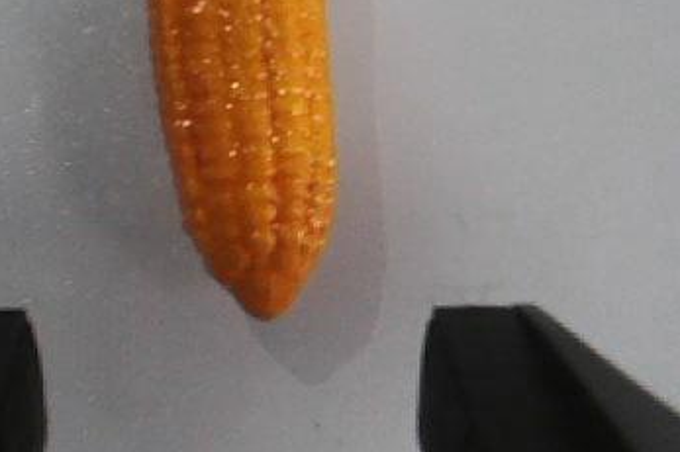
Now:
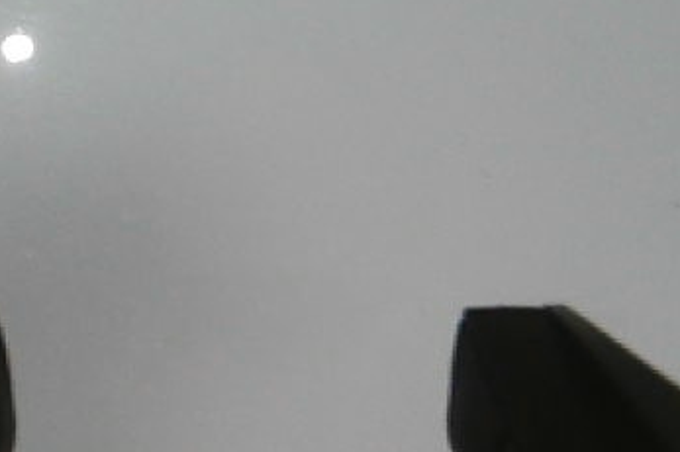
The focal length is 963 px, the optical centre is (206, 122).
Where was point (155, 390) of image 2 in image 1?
[85, 19]
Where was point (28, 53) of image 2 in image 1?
out of view
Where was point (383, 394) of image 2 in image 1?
out of view
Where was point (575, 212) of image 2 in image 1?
out of view
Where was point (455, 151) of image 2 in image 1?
out of view
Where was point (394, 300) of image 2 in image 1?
out of view
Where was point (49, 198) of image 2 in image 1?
out of view
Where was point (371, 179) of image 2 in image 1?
out of view
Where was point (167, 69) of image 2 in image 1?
out of view
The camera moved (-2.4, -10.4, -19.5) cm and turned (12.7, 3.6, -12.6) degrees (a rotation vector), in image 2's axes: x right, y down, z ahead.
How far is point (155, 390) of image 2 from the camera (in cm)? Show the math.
In image 1: (85, 19)
Lens distortion: small
Corrected for the turn = (85, 19) rotated by (-12.7, -3.6, 12.6) degrees = (26, 201)
Parallax in y = 201 − 390 = -189 px
Pixels from centre = 201 − 122 = 79 px
Depth = (focal length × move down − pixels from centre × move ahead) ÷ parallax = (963 × (-10.4) − 79 × (-19.5)) ÷ (-189) = (-10015.2 − (-1540.5)) ÷ (-189) = -8474.7 ÷ (-189) = 44.8 cm
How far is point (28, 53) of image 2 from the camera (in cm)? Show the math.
In image 1: out of view, so can't triangulate
Depth by eye ≈ 52.3 cm
